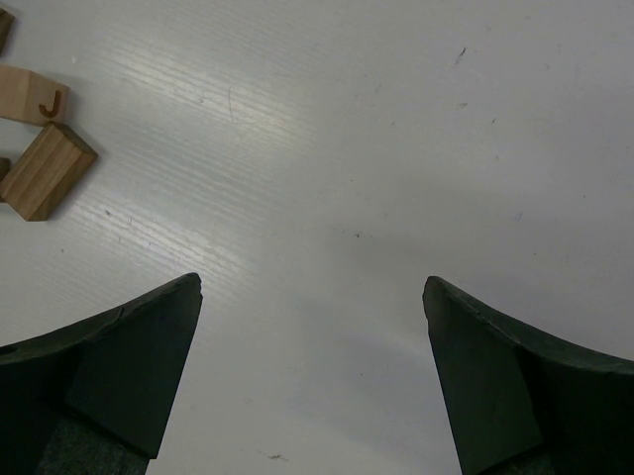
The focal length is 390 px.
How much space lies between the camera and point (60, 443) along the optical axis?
0.241ft

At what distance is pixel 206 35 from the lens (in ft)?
0.784

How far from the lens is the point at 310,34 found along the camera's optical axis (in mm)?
234

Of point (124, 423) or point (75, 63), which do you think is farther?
point (75, 63)

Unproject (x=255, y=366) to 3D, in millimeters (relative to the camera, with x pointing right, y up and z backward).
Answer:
(-45, -85, -252)

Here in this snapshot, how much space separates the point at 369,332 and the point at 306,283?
5.0 centimetres

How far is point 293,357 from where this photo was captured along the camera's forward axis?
0.249m

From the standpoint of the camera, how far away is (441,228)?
235 millimetres

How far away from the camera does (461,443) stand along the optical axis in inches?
4.29

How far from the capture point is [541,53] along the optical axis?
0.223 m

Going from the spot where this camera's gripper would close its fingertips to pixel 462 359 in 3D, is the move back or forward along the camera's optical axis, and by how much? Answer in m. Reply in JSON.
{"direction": "back", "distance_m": 0.042}

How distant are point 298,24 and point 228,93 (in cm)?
6.0

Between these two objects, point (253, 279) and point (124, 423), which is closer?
point (124, 423)

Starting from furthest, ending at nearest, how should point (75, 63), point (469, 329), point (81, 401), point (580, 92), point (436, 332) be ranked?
point (75, 63)
point (580, 92)
point (436, 332)
point (469, 329)
point (81, 401)

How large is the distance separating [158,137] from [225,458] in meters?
0.216

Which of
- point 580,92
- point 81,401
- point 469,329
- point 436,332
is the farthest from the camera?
point 580,92

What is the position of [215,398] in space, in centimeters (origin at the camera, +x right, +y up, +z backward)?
(-7.2, -10.8, -25.6)

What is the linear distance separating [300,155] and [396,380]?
153 mm

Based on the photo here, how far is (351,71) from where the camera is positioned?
0.233 m

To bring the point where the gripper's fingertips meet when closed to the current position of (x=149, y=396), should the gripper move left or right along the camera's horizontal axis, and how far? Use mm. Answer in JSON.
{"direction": "left", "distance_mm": 43}

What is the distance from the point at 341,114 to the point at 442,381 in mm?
165

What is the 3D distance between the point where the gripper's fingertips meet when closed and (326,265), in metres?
0.094

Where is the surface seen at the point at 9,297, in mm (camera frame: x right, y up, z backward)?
(-216, -43, -264)

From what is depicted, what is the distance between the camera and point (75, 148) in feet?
0.781

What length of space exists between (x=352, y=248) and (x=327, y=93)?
0.313 ft

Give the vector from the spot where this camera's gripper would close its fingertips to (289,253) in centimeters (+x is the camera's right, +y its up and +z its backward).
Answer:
(-1.7, 0.7, -9.5)
